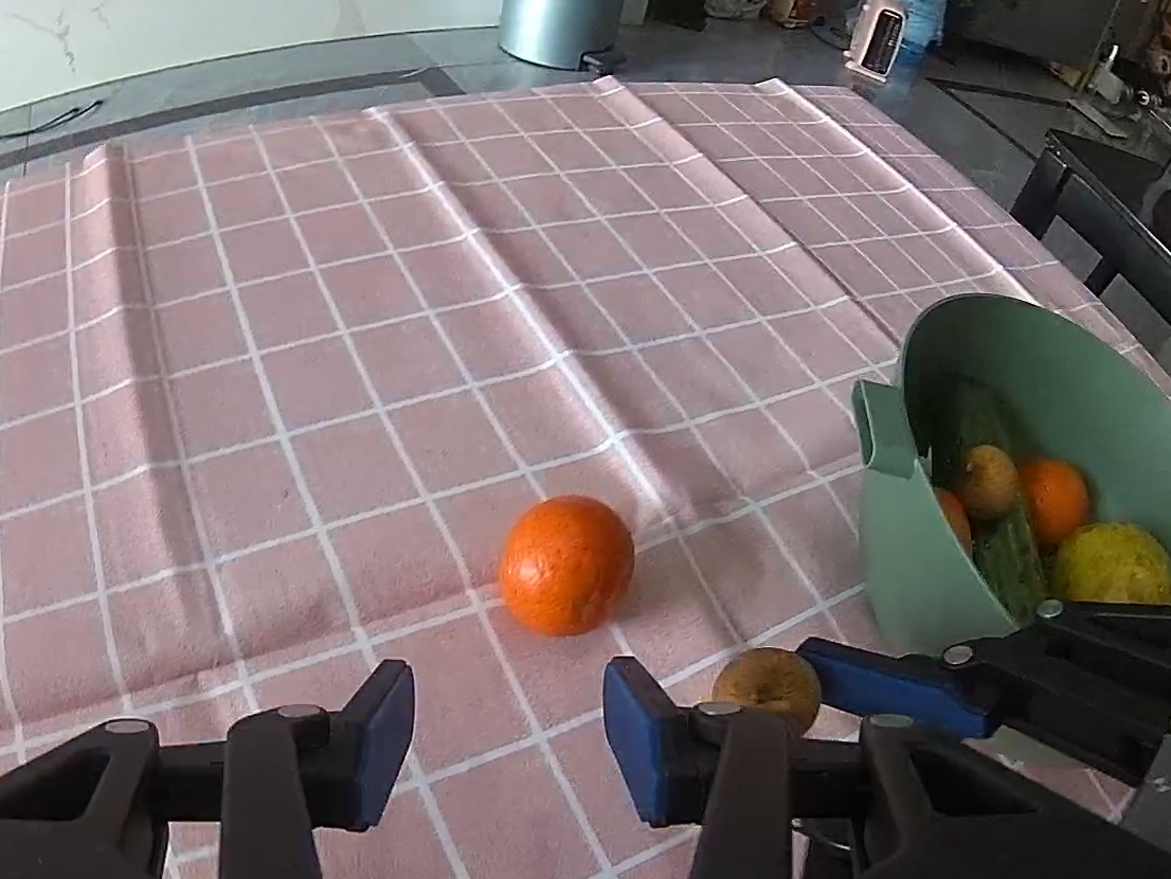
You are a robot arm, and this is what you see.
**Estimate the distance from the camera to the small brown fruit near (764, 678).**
~18.4 cm

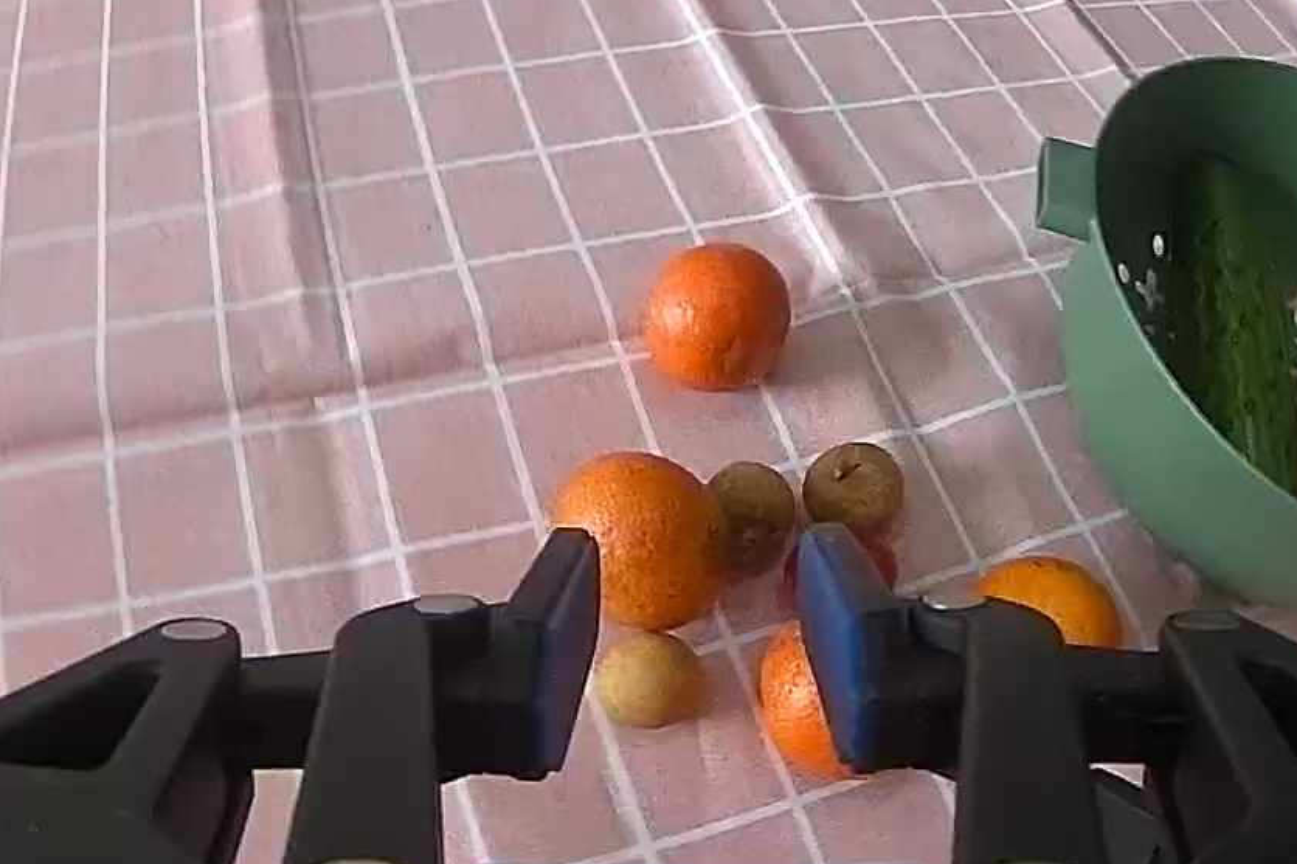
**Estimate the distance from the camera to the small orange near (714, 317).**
~31.7 cm

